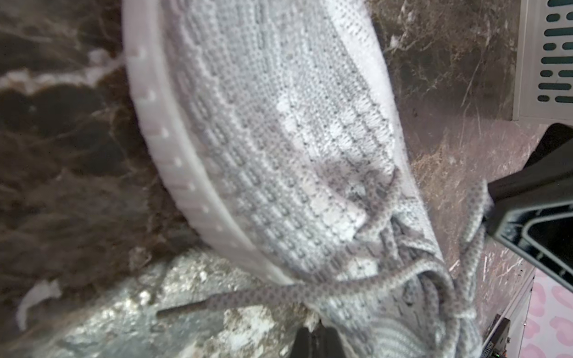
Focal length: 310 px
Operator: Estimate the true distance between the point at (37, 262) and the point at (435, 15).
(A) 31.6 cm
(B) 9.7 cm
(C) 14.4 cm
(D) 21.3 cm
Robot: (D)
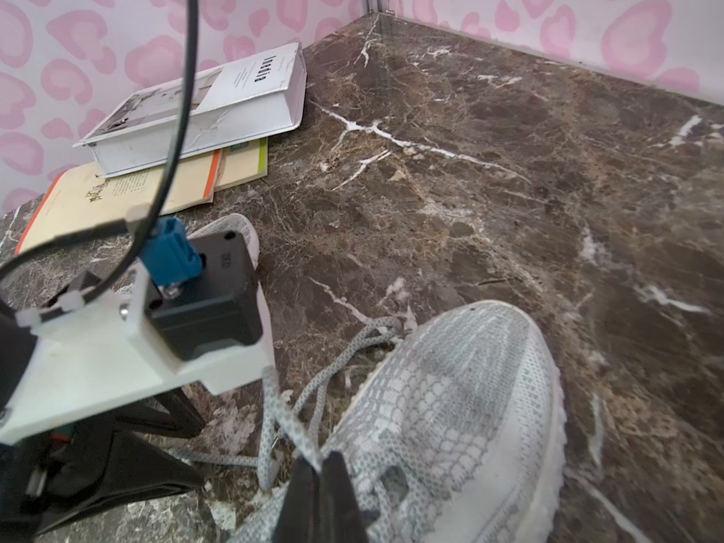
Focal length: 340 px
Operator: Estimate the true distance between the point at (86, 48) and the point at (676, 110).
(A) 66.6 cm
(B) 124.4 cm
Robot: (A)
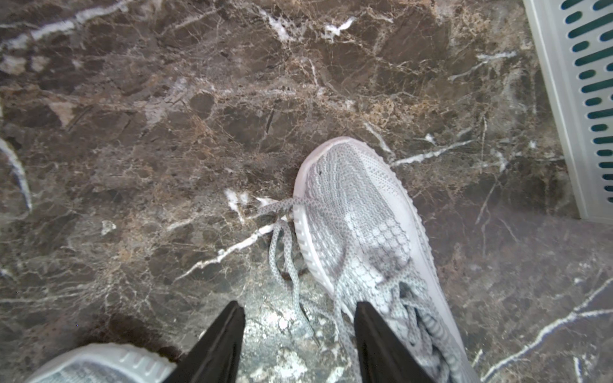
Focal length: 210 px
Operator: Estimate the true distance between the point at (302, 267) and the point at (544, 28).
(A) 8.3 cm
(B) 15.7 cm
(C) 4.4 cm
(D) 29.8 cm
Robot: (D)
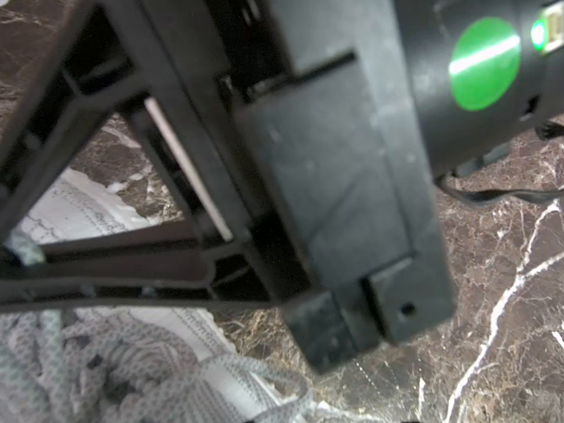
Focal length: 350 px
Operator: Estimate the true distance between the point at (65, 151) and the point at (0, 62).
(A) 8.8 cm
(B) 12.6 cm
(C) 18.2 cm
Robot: (C)
